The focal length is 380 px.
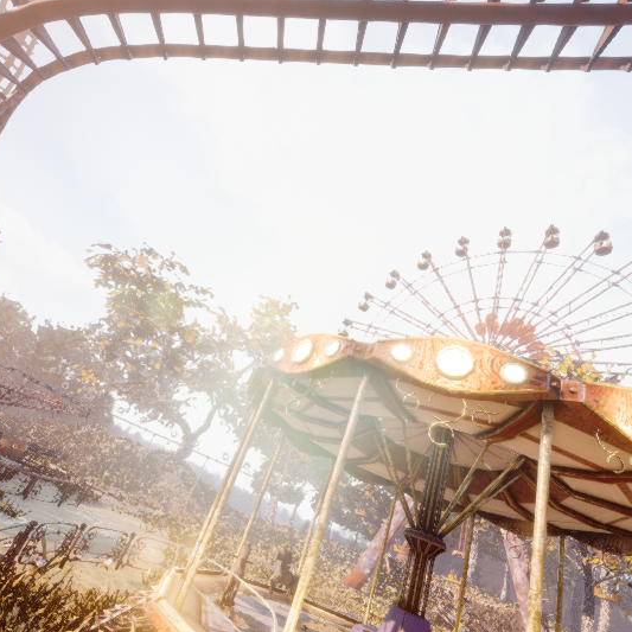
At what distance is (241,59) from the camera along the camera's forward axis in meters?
9.26

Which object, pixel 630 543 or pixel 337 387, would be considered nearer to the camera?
pixel 337 387

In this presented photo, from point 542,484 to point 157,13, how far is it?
10655 millimetres

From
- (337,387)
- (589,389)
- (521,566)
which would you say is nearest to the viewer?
(589,389)

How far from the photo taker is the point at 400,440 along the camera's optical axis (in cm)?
849

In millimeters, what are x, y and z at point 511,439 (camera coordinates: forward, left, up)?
(4915, -2451, -1578)

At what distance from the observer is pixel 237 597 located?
688 centimetres

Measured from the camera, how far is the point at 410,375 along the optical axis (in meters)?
4.28

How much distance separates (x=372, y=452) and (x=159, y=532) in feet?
53.3

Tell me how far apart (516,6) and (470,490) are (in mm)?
10290

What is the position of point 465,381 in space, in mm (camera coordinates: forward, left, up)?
(4126, -1570, -710)

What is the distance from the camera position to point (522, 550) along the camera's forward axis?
31.0 m

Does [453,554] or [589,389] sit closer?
[589,389]

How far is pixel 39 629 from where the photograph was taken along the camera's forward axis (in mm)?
5442

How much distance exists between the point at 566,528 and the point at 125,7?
551 inches

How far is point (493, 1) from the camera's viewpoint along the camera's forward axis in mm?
8533

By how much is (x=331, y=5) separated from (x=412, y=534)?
10429 mm

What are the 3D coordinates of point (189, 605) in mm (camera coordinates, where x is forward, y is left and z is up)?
(4908, 1741, -3966)

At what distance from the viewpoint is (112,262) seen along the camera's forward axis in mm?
45037

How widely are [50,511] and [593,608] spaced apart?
90.3ft

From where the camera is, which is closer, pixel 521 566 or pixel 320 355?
pixel 320 355

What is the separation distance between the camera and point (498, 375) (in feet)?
13.4

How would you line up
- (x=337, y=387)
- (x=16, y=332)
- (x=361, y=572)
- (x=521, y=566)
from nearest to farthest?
(x=337, y=387) < (x=521, y=566) < (x=361, y=572) < (x=16, y=332)
